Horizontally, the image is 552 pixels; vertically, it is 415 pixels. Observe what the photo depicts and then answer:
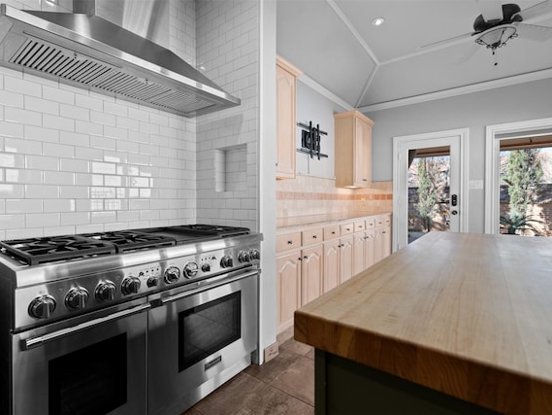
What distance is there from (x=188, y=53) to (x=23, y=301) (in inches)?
83.8

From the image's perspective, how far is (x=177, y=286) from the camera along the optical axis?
1.57 meters

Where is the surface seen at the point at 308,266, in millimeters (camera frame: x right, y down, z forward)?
(285, 521, 2755)

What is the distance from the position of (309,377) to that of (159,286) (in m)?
1.19

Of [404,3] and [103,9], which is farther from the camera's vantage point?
[404,3]

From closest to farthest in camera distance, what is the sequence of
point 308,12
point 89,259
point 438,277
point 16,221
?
point 438,277, point 89,259, point 16,221, point 308,12

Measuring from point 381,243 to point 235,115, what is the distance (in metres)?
3.23

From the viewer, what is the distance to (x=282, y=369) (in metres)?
2.11

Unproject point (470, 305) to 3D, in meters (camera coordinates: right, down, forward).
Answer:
(0.38, 0.19, 0.62)

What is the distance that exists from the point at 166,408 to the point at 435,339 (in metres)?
1.58

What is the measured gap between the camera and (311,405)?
173 centimetres

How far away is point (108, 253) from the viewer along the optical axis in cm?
132

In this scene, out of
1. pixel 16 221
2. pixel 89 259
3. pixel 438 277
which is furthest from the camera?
pixel 16 221

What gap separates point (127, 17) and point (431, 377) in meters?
2.53

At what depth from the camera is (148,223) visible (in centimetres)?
219

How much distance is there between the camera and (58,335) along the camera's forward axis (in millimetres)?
1135

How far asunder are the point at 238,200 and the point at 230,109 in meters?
0.67

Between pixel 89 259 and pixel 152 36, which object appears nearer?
pixel 89 259

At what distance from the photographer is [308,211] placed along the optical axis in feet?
13.0

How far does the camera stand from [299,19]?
3.14 m

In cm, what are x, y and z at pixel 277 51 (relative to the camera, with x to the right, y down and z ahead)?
(2, -167, 336)

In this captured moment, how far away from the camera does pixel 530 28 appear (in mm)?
2417

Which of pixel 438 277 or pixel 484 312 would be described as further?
pixel 438 277
